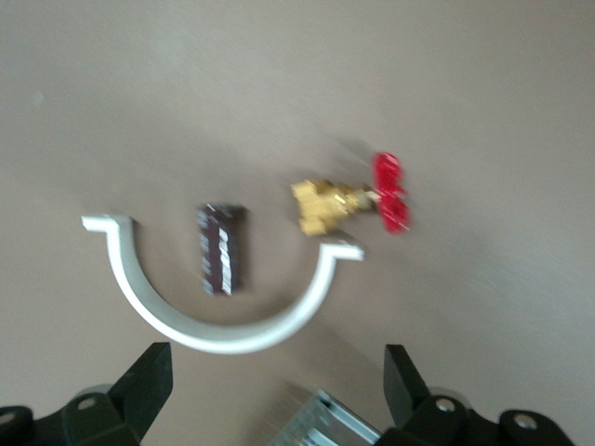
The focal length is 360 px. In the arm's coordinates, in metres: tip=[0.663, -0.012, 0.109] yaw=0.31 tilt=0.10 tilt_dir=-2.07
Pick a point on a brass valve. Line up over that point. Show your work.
Brass valve: at (326, 203)
Going straight down, the gripper lands at: (297, 285)
Gap right in the picture ~ 0.023 m
Gap up in the picture ~ 0.065 m
Picture right, in the arm's axes = (cos(yaw), sin(yaw)) = (cos(0.31), sin(0.31)) = (0.952, 0.305)
Picture up, in the arm's axes = (-sin(yaw), cos(yaw)) = (-0.305, 0.952)
Move = gap right * picture right + gap up * picture up = 0.023 * (0.952, 0.305) + 0.065 * (-0.305, 0.952) = (0.002, 0.069) m
Goal = tip + move = (0.663, -0.012) + (0.002, 0.069) = (0.665, 0.057) m
Length of the move = sqrt(0.002**2 + 0.069**2) = 0.069 m
Lined up before moving (within 0.02 m)? 0.069 >= 0.02, so no
